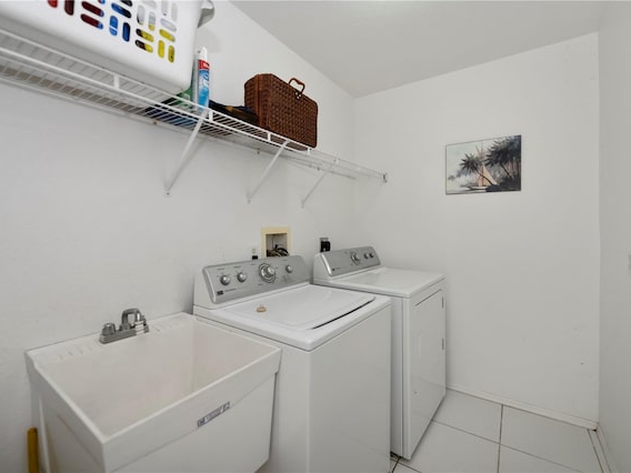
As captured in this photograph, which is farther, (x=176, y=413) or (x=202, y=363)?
(x=202, y=363)

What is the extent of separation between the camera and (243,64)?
1.78 metres

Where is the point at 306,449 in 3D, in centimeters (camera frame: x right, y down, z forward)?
(-3, 71, 101)

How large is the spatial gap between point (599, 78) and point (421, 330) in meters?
1.90

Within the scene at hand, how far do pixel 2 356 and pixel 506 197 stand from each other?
8.83 ft

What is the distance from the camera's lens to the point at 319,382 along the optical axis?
41.1 inches

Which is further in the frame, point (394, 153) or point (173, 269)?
point (394, 153)

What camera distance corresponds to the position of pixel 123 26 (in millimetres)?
928

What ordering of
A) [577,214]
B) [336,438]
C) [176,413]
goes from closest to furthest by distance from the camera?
[176,413] < [336,438] < [577,214]

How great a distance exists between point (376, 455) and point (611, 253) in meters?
1.66

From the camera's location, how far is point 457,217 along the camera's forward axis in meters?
2.29

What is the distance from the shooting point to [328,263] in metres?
1.93

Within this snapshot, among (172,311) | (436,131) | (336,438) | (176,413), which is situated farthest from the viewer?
(436,131)

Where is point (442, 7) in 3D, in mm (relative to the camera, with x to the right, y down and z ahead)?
(710, -1278, 1656)

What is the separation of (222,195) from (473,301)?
6.35ft

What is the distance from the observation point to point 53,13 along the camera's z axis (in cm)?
80

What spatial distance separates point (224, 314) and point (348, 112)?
85.7 inches

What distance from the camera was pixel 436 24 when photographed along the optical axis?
5.91 feet

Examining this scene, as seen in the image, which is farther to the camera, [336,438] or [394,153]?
[394,153]

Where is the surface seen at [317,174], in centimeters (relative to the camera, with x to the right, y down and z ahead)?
(2, -49, 236)

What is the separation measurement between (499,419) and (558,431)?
0.32 m

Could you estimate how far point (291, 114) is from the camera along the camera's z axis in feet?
5.25

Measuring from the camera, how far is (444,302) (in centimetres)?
220
